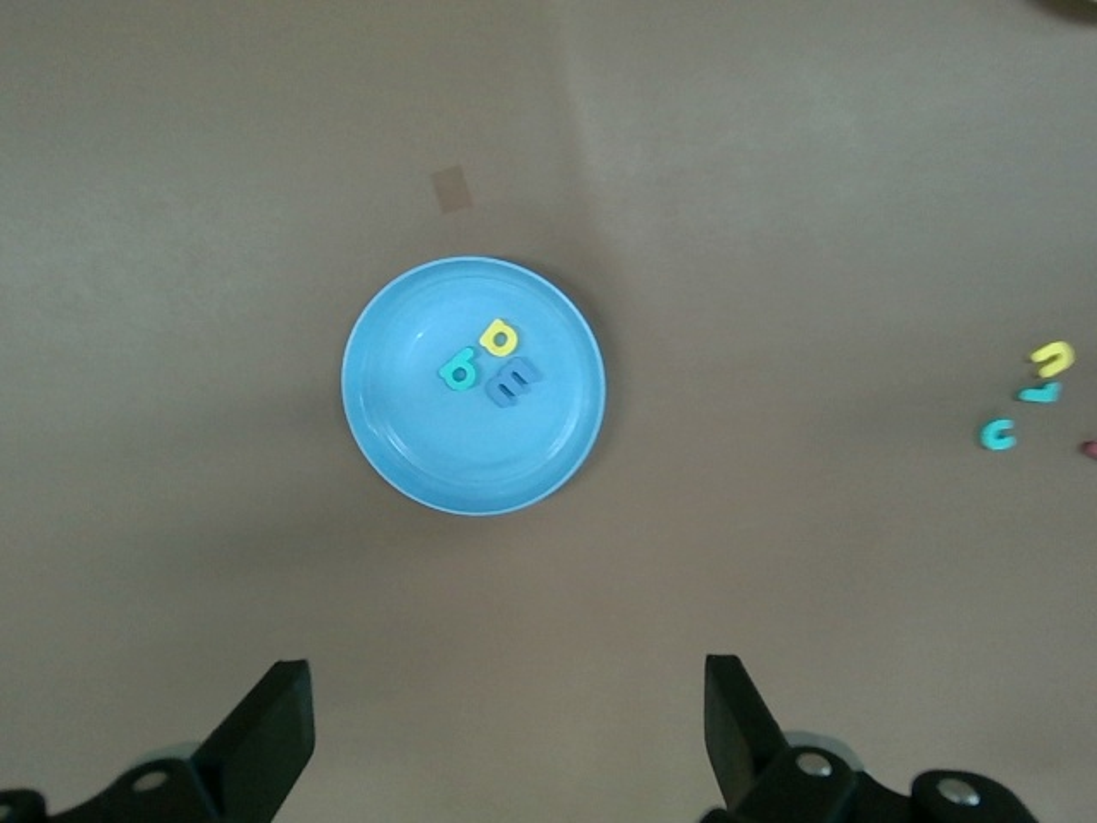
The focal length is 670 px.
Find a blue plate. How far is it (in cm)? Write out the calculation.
Location: (473, 376)
Endpoints: (343, 386), (604, 386)
Size in pixels = 604 - 343 = 261 px
True size ~ 19.6 cm
Distance = focal length * true size / size in pixels = 670 * 19.6 / 261 = 50.3 cm
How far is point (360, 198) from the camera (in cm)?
49.0
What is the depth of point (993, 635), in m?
0.566
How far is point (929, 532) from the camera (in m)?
0.545
